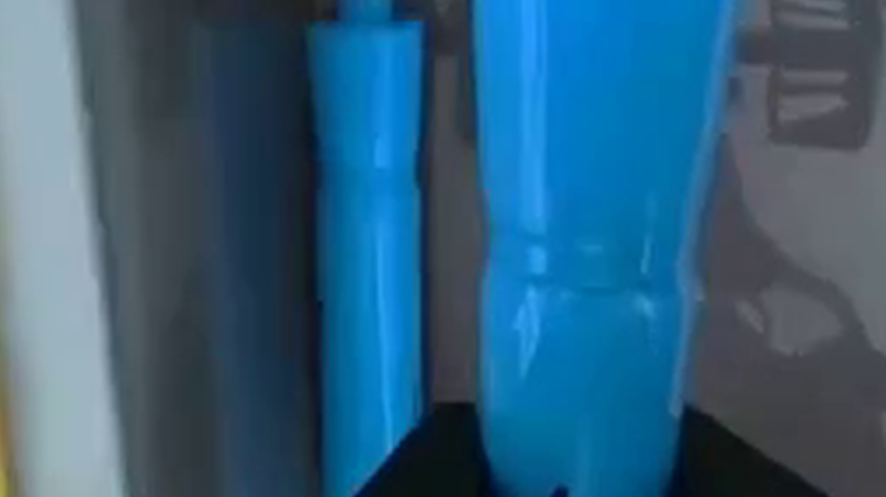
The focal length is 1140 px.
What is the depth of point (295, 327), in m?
0.198
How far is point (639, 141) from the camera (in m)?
0.078
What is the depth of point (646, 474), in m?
0.087
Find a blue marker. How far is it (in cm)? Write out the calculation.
Position in the image: (365, 50)
Endpoints: (320, 250), (418, 250)
Span in pixels = 418 - 320 = 98 px
True span ~ 1.6 cm
Depth = focal length * true span / span in pixels = 1140 * 1.6 / 98 = 18.6 cm
